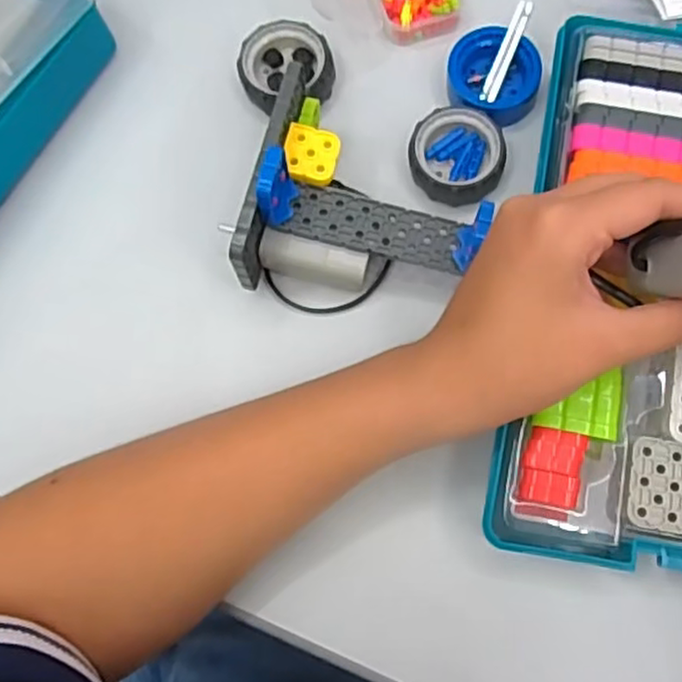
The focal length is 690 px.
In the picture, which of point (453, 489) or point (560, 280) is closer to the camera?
point (560, 280)

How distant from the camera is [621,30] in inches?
12.76

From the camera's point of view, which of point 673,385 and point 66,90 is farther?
point 66,90

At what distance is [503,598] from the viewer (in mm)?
299

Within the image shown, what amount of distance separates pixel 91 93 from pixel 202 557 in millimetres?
257

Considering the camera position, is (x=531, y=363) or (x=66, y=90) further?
(x=66, y=90)

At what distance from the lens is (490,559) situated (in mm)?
305

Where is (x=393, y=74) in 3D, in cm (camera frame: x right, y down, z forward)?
(3.2, -14.5, 38.1)

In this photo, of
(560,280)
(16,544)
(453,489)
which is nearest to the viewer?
(560,280)

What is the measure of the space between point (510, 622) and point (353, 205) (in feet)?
0.676

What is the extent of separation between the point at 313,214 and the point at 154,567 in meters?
0.167

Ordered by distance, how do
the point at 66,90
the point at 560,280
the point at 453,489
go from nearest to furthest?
1. the point at 560,280
2. the point at 453,489
3. the point at 66,90

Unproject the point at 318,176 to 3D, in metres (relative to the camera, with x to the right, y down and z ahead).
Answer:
(-0.008, -0.076, 0.329)

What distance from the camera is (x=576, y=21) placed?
327 mm

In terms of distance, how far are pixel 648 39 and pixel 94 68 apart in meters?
0.286

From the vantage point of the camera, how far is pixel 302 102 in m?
0.348

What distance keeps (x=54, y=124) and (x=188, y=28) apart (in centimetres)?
8.8

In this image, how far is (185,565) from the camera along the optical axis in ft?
0.897

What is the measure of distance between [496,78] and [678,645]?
29.3cm

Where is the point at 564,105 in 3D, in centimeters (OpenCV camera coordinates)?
(10.9, -11.3, 32.2)

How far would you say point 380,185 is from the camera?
36.6cm

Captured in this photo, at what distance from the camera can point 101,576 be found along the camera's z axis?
268 mm

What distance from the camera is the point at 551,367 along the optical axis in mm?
246
